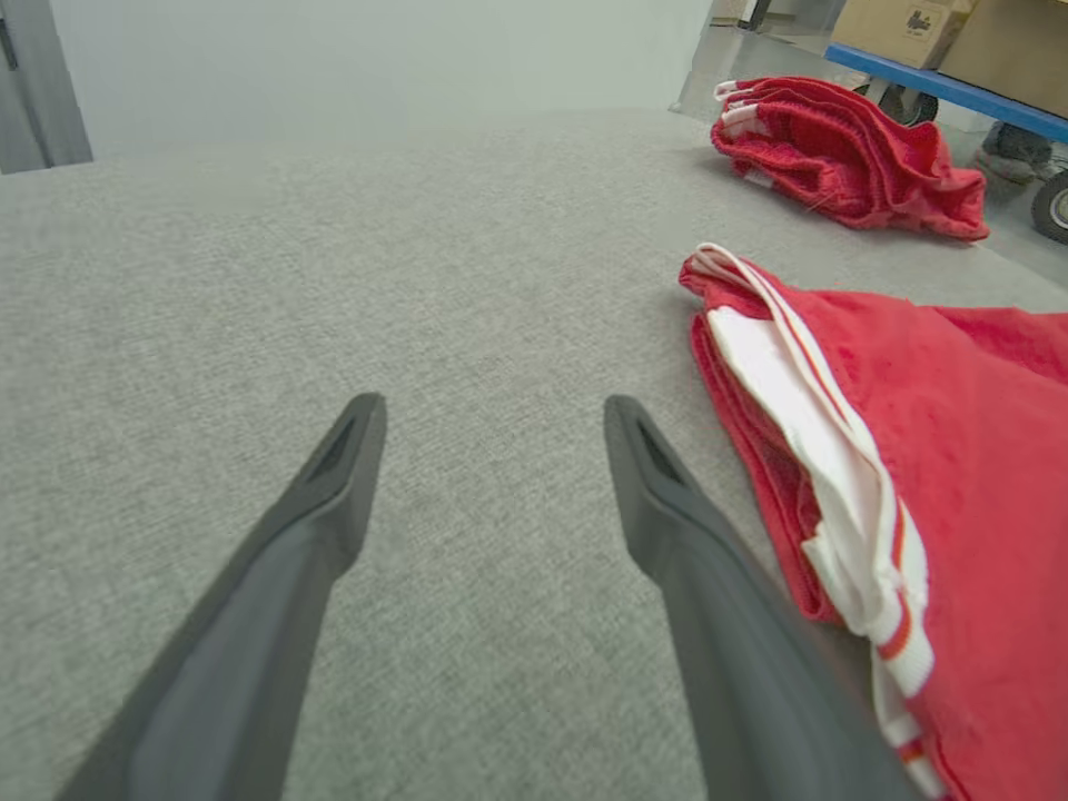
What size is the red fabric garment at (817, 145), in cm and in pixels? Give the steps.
True span ≈ 17.0 cm
Opposite edges: (723, 109), (981, 210)
Span in pixels = √((981 − 723)² + (210 − 109)²) = 277 px
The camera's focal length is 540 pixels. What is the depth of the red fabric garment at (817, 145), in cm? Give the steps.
Depth = focal length × true span / span in pixels = 540 × 17.0 / 277 = 33.1 cm
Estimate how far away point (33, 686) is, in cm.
9.5
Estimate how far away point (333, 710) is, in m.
0.101
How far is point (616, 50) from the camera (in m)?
0.826
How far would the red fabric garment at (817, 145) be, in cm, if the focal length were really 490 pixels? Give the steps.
Depth = focal length × true span / span in pixels = 490 × 17.0 / 277 = 30.1 cm
